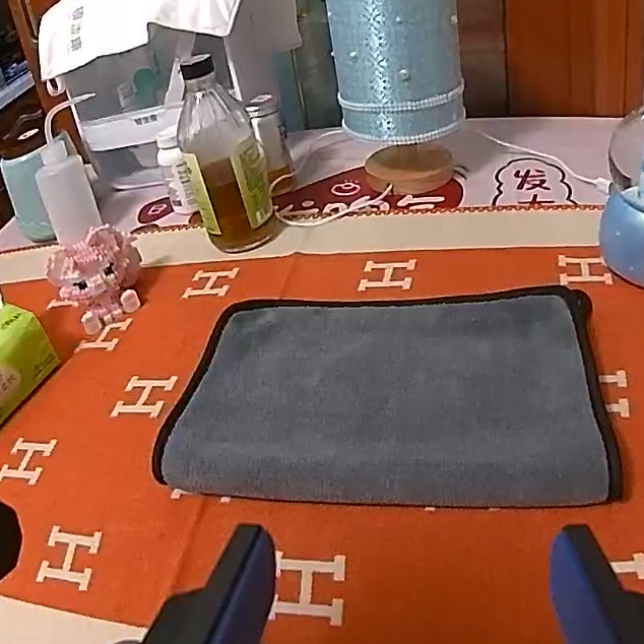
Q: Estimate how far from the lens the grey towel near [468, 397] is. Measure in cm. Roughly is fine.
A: Depth: 42 centimeters.
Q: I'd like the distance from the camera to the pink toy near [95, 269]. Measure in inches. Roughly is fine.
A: It's 20 inches away.
